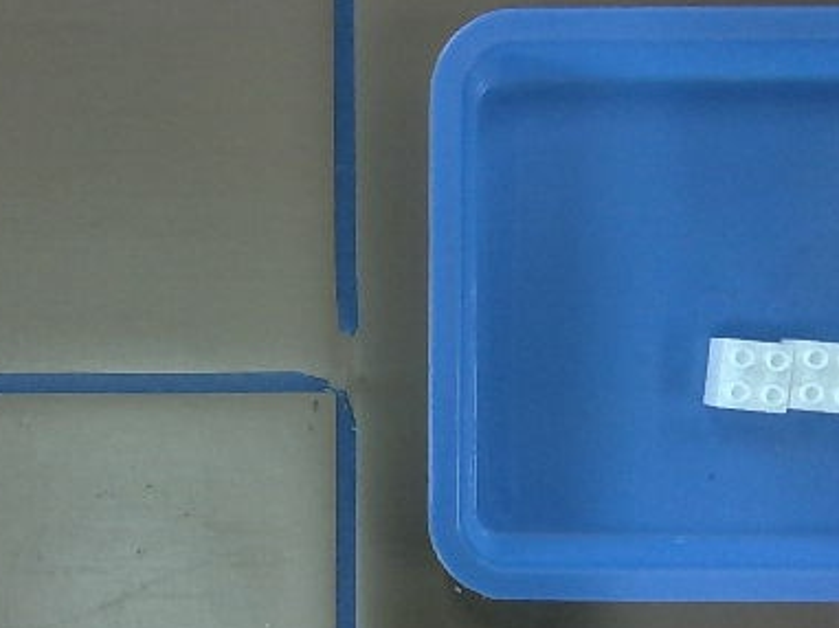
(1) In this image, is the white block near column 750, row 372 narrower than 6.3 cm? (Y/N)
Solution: Y
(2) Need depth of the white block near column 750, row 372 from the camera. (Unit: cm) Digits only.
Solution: 46.6
